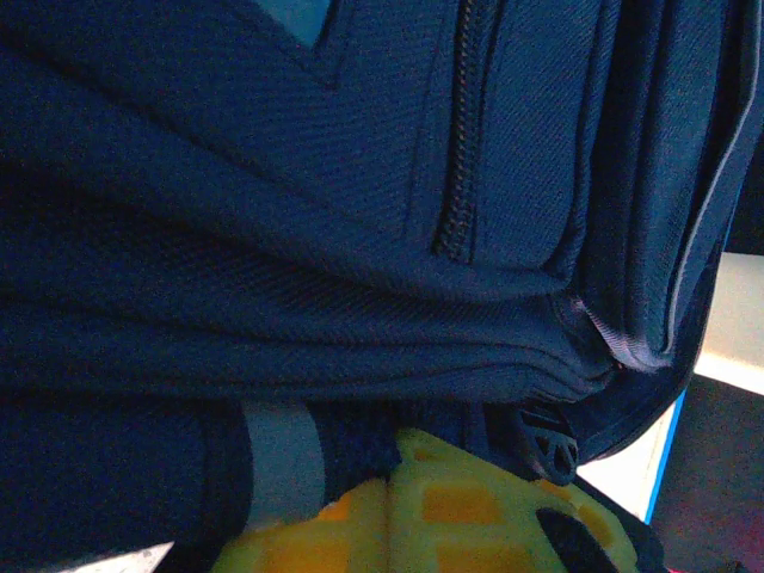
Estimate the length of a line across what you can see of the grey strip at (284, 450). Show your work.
Real size ≈ 1.4 cm
Edges: (283, 406), (286, 519)
Apparent size = √((286 - 283)² + (519 - 406)²) = 113 px
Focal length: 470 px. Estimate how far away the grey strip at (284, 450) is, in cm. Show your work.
Distance = focal length × real size / apparent size = 470 × 1.4 / 113 = 5.8 cm
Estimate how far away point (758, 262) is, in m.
0.416
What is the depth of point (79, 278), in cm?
4.8
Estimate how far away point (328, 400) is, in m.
0.071
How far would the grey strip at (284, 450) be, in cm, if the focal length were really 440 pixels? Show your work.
Distance = focal length × real size / apparent size = 440 × 1.4 / 113 = 5.5 cm
